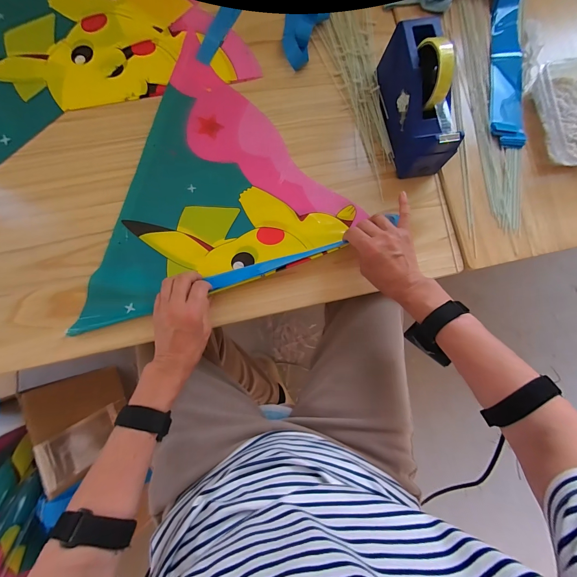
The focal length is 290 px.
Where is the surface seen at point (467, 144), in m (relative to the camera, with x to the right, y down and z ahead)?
(0.309, -0.247, 0.501)

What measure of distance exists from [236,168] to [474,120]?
420 mm

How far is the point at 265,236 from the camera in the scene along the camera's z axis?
0.47m

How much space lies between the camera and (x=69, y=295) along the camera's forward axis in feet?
1.47

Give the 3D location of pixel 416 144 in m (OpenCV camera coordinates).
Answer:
(0.194, -0.218, 0.441)

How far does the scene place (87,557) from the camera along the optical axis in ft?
0.84

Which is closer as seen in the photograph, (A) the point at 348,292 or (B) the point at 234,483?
(B) the point at 234,483

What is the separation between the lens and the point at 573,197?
0.51 meters

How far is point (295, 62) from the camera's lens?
49.4cm

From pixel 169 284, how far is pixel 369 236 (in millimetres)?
286

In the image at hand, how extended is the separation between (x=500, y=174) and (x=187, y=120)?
54.4cm

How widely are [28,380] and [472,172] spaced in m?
1.15

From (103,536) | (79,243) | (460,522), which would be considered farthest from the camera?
(460,522)

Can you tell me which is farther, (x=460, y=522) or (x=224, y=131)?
(x=460, y=522)

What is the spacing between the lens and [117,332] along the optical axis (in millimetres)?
457

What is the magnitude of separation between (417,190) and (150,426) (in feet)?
1.74

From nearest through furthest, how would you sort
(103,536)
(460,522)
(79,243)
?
(103,536)
(79,243)
(460,522)

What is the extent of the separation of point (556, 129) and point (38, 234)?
851mm

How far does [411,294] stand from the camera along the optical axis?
0.39m

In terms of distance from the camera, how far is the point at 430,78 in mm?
418

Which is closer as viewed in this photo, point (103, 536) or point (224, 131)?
point (103, 536)

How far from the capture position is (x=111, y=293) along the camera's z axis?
449 millimetres

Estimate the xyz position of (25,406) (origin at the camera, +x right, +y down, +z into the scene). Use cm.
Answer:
(-52.3, 23.5, 56.8)
